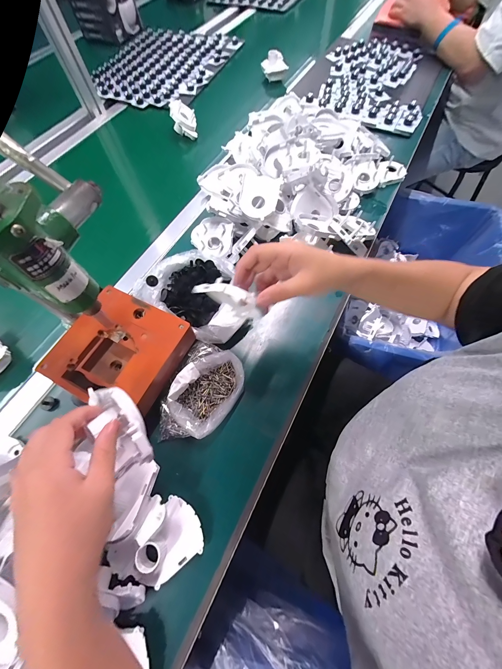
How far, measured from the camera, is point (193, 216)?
548mm

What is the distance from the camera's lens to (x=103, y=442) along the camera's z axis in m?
0.21

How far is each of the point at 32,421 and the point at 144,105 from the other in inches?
32.58

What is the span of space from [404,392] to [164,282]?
0.40 meters

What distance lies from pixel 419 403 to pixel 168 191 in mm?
1064

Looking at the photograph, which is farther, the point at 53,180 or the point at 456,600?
the point at 53,180

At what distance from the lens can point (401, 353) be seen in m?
0.55

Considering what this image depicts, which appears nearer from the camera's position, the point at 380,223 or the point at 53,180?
the point at 53,180

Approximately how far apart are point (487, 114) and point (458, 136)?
8.6 cm

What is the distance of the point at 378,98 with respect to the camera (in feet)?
2.17

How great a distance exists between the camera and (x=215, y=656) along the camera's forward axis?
37.0 centimetres

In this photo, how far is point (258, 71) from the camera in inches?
28.86

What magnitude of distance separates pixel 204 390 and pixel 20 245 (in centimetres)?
26.6

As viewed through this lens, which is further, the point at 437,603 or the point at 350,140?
the point at 350,140

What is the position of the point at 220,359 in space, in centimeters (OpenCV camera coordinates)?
(-4.6, 3.7, 38.4)

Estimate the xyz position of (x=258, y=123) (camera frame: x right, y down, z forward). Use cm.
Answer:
(1.8, -48.5, 58.6)

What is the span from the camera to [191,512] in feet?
1.04

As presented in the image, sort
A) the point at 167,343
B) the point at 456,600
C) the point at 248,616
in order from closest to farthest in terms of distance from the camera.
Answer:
1. the point at 456,600
2. the point at 167,343
3. the point at 248,616

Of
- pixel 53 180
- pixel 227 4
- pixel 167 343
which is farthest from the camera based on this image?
pixel 227 4

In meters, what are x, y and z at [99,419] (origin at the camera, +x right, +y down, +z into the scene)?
(-0.136, 0.076, 0.228)

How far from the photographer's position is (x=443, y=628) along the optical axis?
15.9 centimetres

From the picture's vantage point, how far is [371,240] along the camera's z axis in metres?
0.48

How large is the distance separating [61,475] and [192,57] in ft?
3.70
